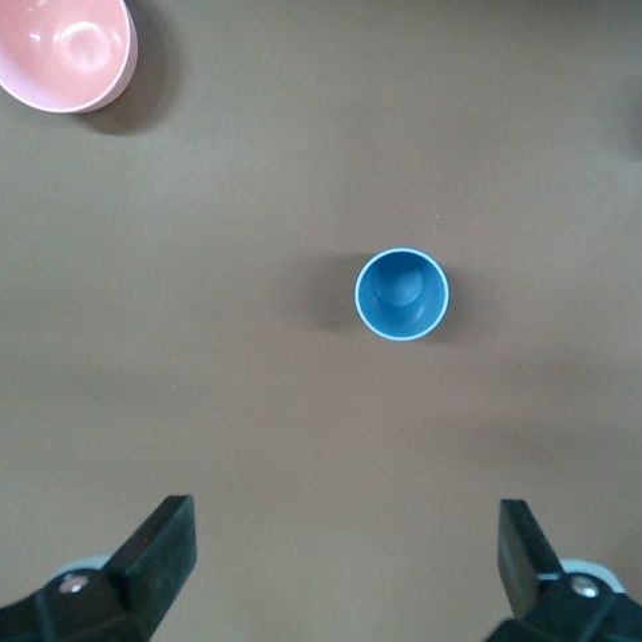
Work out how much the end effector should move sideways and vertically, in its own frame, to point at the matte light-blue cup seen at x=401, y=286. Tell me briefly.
It's 1.2 in right and 2.1 in up.
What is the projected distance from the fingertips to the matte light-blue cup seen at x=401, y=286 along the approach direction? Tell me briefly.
15.1 in in the pointing direction.
